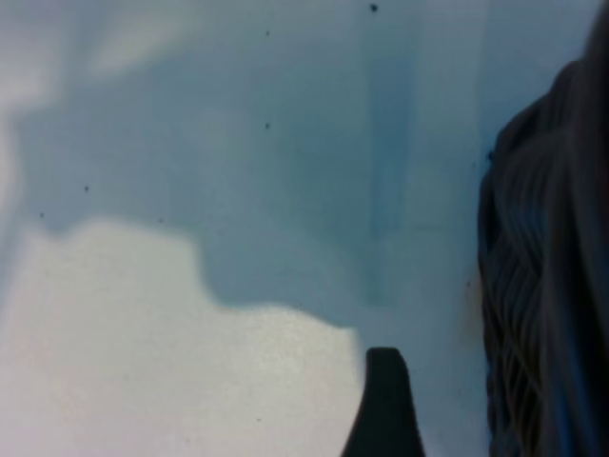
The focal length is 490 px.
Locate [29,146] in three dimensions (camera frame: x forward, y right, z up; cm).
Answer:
(11.5, -6.5, 1.6)

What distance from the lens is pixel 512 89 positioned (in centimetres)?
11.9

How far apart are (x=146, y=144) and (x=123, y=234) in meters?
0.024

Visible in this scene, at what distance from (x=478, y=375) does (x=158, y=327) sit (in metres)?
0.091

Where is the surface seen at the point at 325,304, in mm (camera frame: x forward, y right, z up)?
(132, 4, -24)

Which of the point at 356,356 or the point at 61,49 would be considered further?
the point at 356,356

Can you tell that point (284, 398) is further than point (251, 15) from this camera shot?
Yes

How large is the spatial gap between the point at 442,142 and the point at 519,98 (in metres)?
0.021

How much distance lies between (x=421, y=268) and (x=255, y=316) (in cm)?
4.6

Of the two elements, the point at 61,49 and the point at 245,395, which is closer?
the point at 61,49

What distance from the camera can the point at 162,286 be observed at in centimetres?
12.7

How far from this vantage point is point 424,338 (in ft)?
0.453

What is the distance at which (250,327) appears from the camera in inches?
5.23

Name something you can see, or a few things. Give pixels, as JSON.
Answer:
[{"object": "basket wall", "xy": [538, 287]}]

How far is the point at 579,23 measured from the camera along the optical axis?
0.380ft

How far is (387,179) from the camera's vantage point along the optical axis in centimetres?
12.3

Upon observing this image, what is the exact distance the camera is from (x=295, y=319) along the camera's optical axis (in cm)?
13.3

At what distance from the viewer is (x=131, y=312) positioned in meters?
0.129
